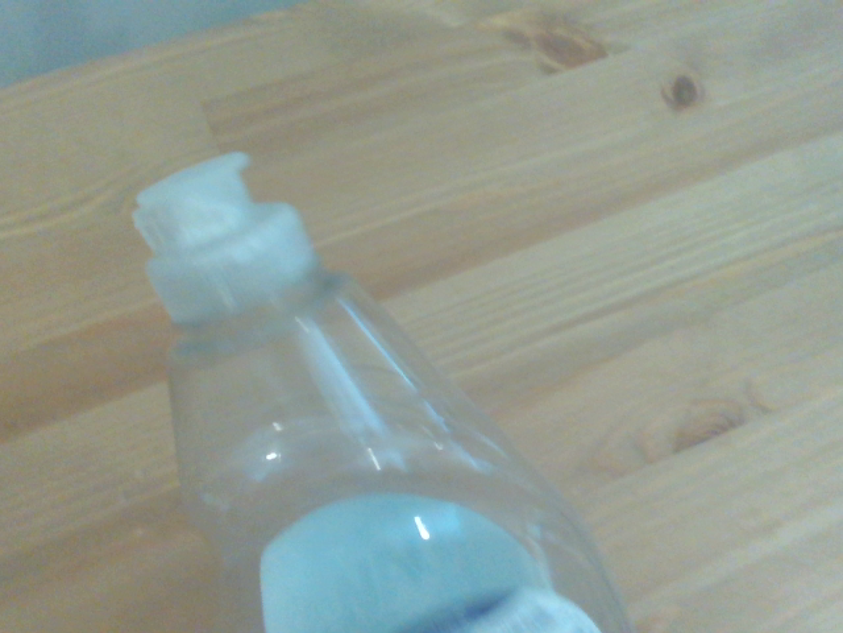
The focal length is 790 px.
i wonder if the white cap is wider than 3 centimetres
yes
How far into the scene is the white cap, counting from the camera? Answer in a sentence.
Along the camera's viewing axis, the white cap is 34.1 centimetres out.
